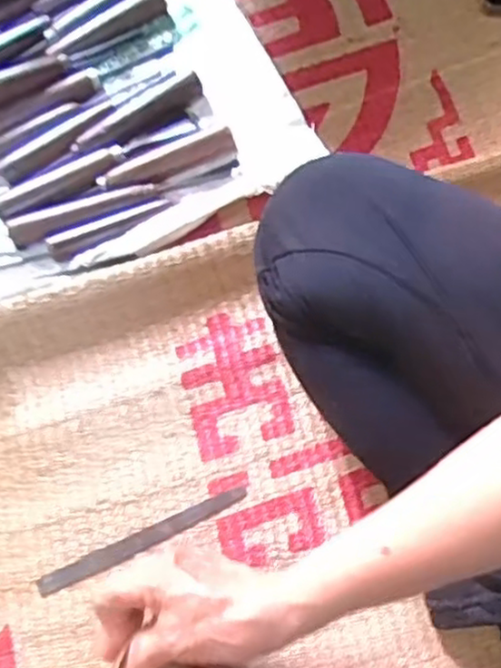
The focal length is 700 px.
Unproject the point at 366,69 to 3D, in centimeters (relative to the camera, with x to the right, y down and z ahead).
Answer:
(9.9, -21.5, 61.3)

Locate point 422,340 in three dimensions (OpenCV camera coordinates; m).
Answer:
(0.102, 0.006, 0.409)

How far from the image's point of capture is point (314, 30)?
0.635 meters

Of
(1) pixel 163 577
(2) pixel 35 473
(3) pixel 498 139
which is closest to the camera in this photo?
(1) pixel 163 577

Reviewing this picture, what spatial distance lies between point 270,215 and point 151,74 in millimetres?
240

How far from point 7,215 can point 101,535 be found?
25.9cm

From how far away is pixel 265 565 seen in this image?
1.603 feet

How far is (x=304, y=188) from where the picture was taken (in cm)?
44.9

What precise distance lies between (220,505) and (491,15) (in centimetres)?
46.8

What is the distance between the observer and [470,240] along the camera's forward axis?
0.423m

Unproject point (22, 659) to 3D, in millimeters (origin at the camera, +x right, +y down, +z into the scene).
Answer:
(-158, 229, 481)

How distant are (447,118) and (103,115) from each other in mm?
282

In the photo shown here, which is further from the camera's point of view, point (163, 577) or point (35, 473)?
point (35, 473)

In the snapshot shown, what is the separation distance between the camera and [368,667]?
456mm

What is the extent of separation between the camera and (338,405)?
44.5 cm

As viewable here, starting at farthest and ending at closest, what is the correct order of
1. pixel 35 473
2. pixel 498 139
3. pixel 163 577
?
1. pixel 498 139
2. pixel 35 473
3. pixel 163 577

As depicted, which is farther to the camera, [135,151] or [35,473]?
[135,151]

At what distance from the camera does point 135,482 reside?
52.0 cm

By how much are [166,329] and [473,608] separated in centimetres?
30.4

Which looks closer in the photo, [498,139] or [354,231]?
[354,231]

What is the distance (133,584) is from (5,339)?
23.6 cm

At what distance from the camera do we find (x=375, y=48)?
62.3 centimetres

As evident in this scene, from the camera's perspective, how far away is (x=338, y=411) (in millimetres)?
448
